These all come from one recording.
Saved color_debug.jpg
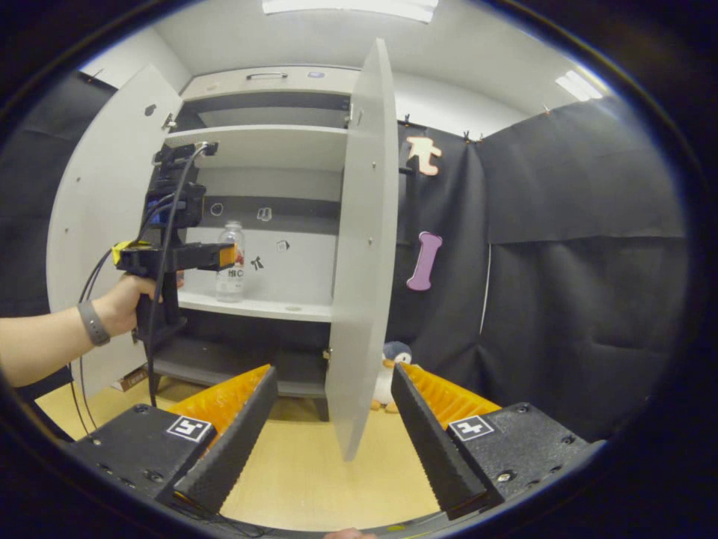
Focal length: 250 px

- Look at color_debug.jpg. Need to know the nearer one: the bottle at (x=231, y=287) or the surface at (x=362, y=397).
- the surface at (x=362, y=397)
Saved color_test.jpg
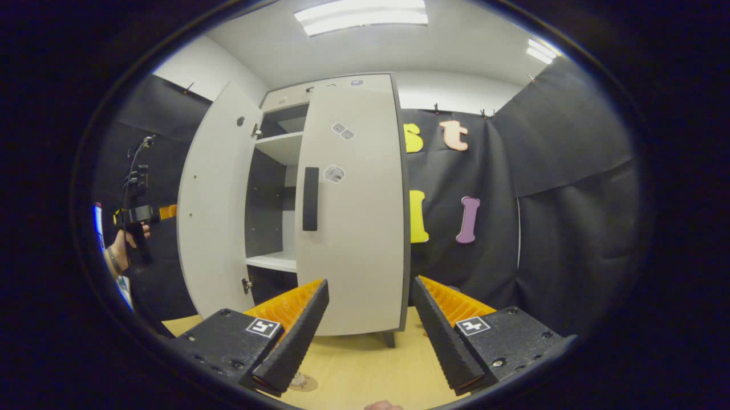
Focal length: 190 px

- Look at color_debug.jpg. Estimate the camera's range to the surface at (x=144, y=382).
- approximately 411 millimeters
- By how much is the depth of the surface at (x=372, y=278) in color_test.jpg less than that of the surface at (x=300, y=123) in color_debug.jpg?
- 169 millimeters
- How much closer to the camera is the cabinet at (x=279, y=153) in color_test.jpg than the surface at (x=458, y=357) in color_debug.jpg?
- 473 millimeters
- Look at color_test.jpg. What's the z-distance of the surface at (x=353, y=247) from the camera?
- approximately 414 millimeters
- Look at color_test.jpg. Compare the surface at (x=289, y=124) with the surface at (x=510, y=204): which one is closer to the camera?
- the surface at (x=289, y=124)
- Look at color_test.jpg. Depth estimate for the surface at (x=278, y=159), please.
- approximately 666 millimeters
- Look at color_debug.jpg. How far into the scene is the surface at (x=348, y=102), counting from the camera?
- approximately 473 millimeters
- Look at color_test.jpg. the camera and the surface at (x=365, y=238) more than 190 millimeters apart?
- yes
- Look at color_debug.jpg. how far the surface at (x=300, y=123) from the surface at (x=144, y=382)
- approximately 1017 millimeters
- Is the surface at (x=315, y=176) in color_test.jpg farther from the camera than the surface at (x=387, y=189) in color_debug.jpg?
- yes
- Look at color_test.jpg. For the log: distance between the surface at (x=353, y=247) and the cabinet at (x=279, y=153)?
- approximately 490 millimeters
